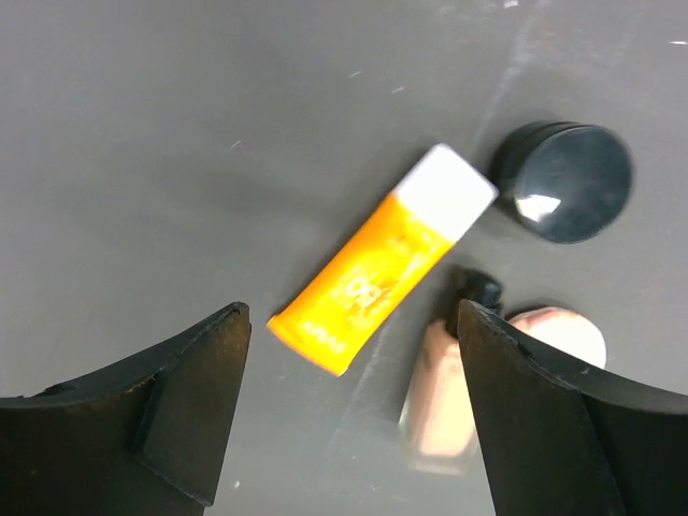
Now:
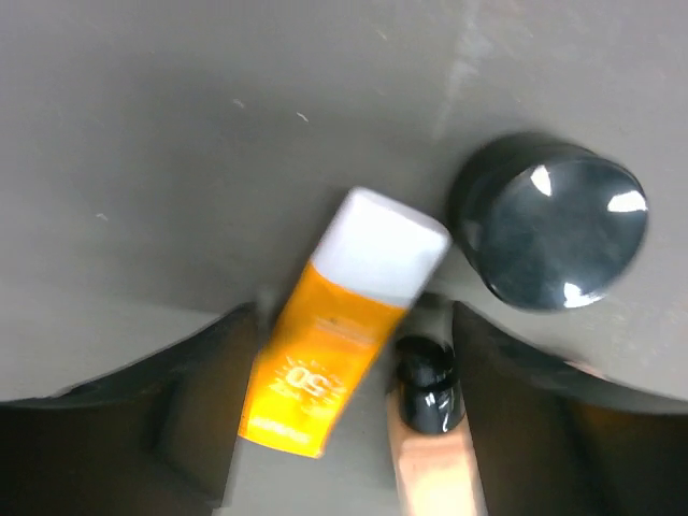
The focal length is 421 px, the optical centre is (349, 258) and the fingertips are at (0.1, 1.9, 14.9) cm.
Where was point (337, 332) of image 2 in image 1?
[398, 252]
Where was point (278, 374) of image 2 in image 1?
[341, 282]
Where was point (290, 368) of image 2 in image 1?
[353, 277]
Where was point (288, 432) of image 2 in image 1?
[329, 340]
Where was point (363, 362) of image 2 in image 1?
[413, 281]
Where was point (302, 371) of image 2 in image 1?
[361, 282]
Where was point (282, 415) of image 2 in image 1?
[330, 322]
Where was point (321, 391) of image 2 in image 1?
[371, 302]
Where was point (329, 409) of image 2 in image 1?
[371, 320]
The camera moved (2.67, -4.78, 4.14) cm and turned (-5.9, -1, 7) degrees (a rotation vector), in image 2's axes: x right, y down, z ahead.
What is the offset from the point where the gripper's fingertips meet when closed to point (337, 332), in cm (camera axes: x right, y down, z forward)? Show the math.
In image 1: (398, 252)
Lens distortion: small
Without the rotation = (398, 252) rotated by (5.9, 1, -7) degrees = (402, 202)
Disparity in y = 202 - 332 = -130 px
Pixels from centre = 202 - 258 = -56 px
Depth = (focal length * move down - pixels from centre * move ahead) / disparity = (421 * (-4.78) - (-56) * 4.14) / (-130) = (-2012.38 - (-231.84)) / (-130) = -1780.54 / (-130) = 13.7 cm
Right of the camera = (x - centre x) * depth / focal length = (337 - 349) * 13.7 / 421 = -0.4 cm
Down from the camera = (y - centre y) * depth / focal length = (332 - 258) * 13.7 / 421 = 2.4 cm
From the fingertips = (right, down, depth) - fingertips = (-0.4, 2.4, 13.7) - (0.1, 1.9, 14.9) = (-0.5, 0.5, -1.2) cm
Would closing now pinch that exact spot? yes
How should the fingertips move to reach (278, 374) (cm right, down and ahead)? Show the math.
In image 1: (341, 282)
Lens distortion: small
Without the rotation = (341, 282) rotated by (5.9, 1, -7) degrees = (349, 239)
Disparity in y = 239 - 374 = -135 px
Pixels from centre = 239 - 258 = -19 px
Depth = (focal length * move down - pixels from centre * move ahead) / disparity = (421 * (-4.78) - (-19) * 4.14) / (-135) = (-2012.38 - (-78.66)) / (-135) = -1933.72 / (-135) = 14.3 cm
Right of the camera = (x - centre x) * depth / focal length = (278 - 349) * 14.3 / 421 = -2.4 cm
Down from the camera = (y - centre y) * depth / focal length = (374 - 258) * 14.3 / 421 = 3.9 cm
From the fingertips = (right, down, depth) - fingertips = (-2.4, 3.9, 14.3) - (0.1, 1.9, 14.9) = (-2.5, 2.0, -0.6) cm
Would closing now pinch that exact spot? maybe
